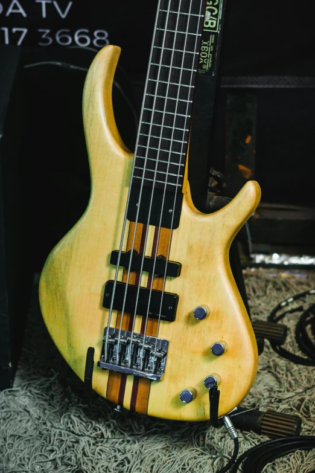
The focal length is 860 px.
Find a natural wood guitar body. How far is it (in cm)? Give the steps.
Location: (194, 284)
Endpoints: (88, 73), (206, 417)
Span in the image = sqrt((206 - 88)^2 + (417 - 73)^2) = 364 px
True span ≈ 50.5 cm
Depth = focal length * true span / span in the image = 860 * 50.5 / 364 = 119.3 cm
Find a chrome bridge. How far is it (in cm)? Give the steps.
Location: (134, 354)
Endpoints: (102, 346), (165, 361)
Span in the image = sqrt((165 - 102)^2 + (361 - 346)^2) = 65 px
True span ≈ 9.1 cm
Depth = focal length * true span / span in the image = 860 * 9.1 / 65 = 120.4 cm
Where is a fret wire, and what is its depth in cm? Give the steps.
Location: (157, 181)
Endpoints: (133, 176), (181, 186)
Span in the image = sqrt((181 - 133)^2 + (186 - 176)^2) = 49 px
True span ≈ 6.8 cm
Depth = focal length * true span / span in the image = 860 * 6.8 / 49 = 119.3 cm
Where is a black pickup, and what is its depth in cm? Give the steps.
Location: (141, 301)
Endpoints: (104, 292), (176, 308)
Span in the image = sqrt((176 - 104)^2 + (308 - 292)^2) = 74 px
True span ≈ 10.3 cm
Depth = focal length * true span / span in the image = 860 * 10.3 / 74 = 119.7 cm
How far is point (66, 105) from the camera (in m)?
1.435
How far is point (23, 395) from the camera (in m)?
1.334
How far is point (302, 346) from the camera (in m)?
1.456
